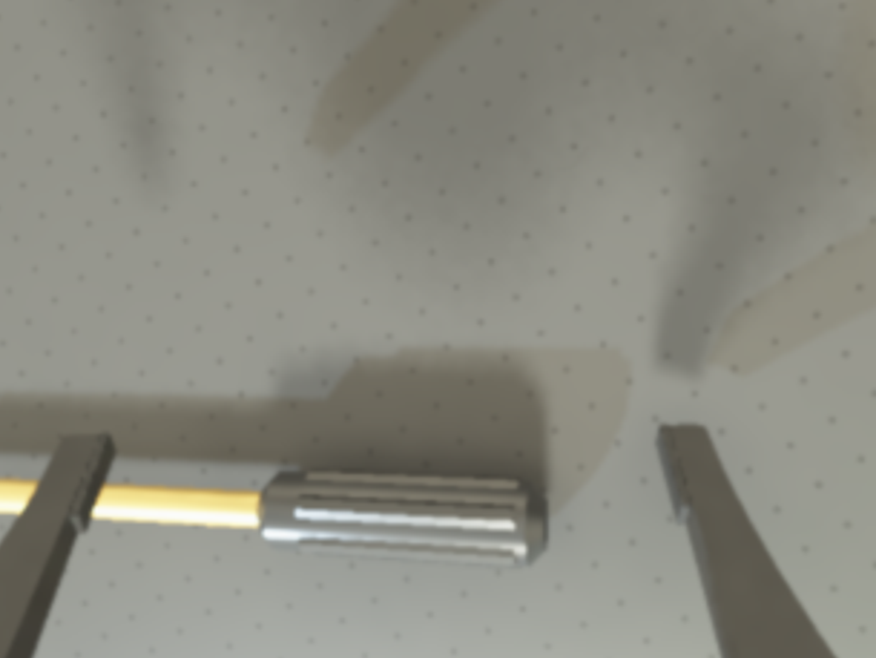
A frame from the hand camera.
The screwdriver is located 2.0 cm from the end effector's fingertips.
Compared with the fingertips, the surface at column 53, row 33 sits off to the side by 7.7 cm left.
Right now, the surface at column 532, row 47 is 8.1 cm from the gripper tips.
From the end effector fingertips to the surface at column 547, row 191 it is 5.7 cm.
